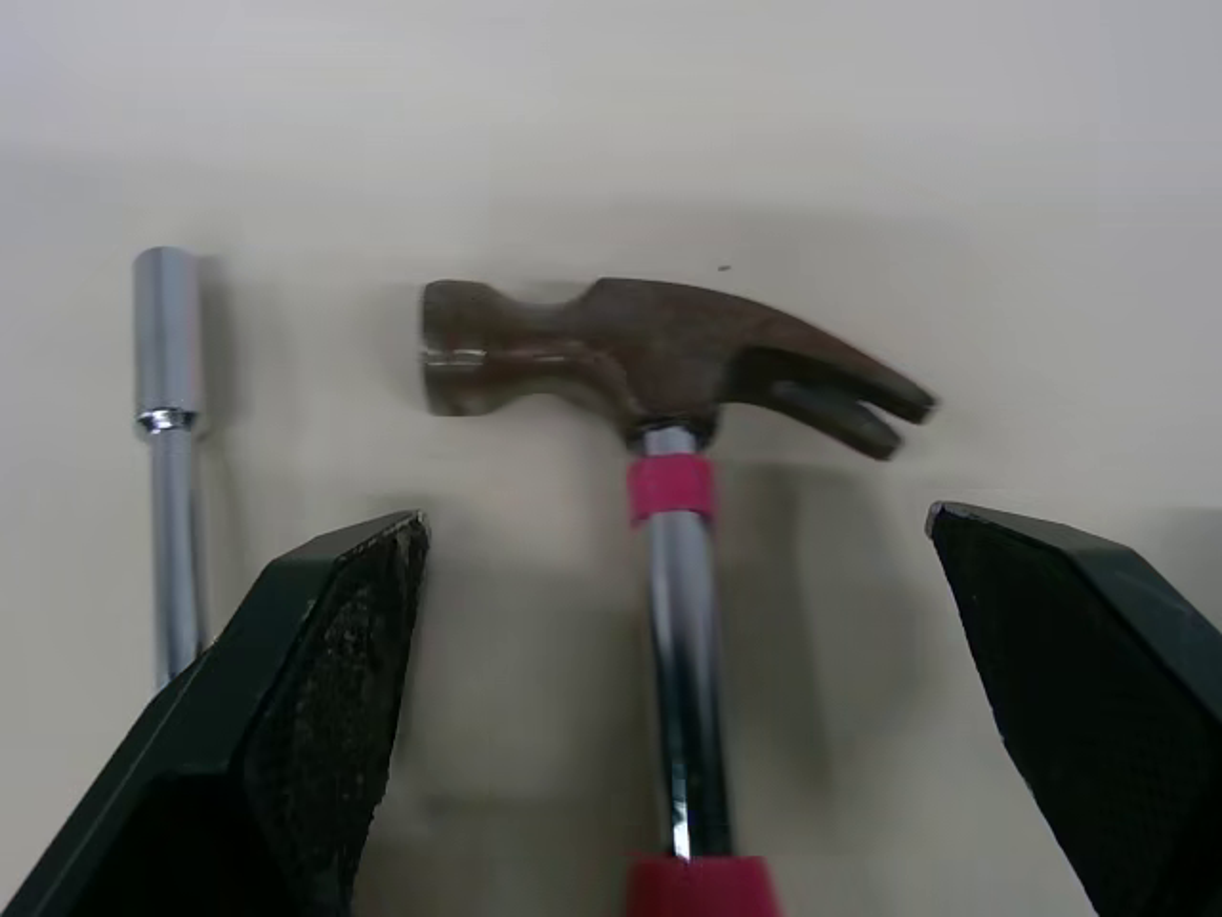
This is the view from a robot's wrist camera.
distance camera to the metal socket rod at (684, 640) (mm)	88
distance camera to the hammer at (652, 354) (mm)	102
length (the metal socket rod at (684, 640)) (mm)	39
